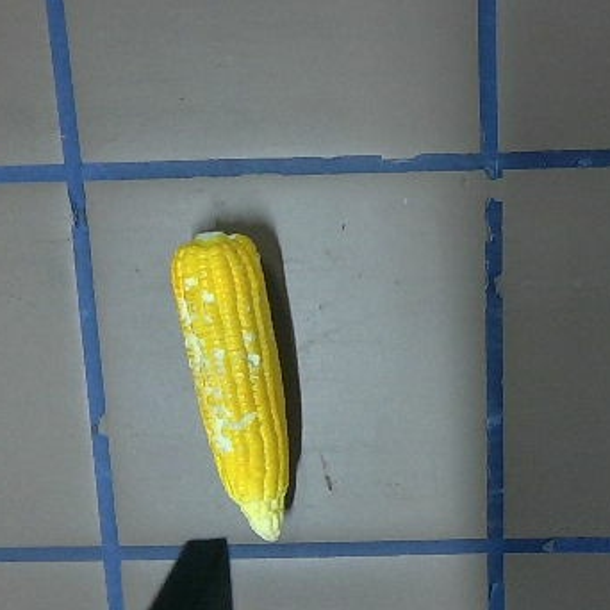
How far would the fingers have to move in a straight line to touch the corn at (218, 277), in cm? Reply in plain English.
About 30.2 cm straight-line.
